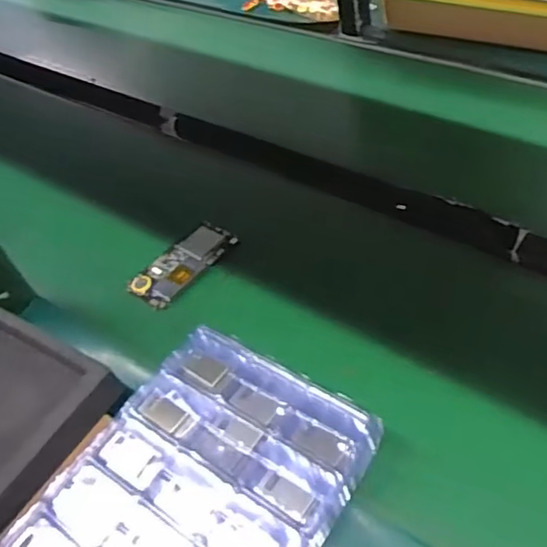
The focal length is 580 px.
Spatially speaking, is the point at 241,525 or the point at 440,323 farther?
the point at 440,323

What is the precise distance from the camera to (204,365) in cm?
56.0

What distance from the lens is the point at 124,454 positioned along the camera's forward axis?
0.523m

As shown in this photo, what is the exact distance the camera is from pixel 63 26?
1.496 meters

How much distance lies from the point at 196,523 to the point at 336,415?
13.2cm

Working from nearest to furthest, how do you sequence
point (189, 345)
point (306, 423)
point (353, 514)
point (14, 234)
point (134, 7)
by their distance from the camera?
point (353, 514), point (306, 423), point (189, 345), point (14, 234), point (134, 7)

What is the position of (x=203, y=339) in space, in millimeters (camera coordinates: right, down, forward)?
(-62, 61, 576)

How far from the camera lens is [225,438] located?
1.660ft

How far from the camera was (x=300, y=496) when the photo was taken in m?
0.457

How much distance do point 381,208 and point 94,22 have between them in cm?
103.3

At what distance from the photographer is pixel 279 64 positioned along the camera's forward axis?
1.368 metres

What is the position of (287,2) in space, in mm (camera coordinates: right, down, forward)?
(31, -520, 1099)

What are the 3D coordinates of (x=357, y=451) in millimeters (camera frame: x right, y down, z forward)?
(69, 139, 462)

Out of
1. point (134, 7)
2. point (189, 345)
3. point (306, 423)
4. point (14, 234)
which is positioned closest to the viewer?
point (306, 423)

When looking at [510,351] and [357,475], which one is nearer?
[357,475]

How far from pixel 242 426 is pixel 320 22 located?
2.665 ft

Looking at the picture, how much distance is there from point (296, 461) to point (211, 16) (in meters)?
1.182

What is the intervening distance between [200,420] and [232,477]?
61mm

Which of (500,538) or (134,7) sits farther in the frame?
(134,7)

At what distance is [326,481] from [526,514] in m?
0.175

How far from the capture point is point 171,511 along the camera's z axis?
48.1 centimetres

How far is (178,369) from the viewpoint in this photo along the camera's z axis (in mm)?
561

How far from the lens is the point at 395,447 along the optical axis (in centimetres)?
50.3
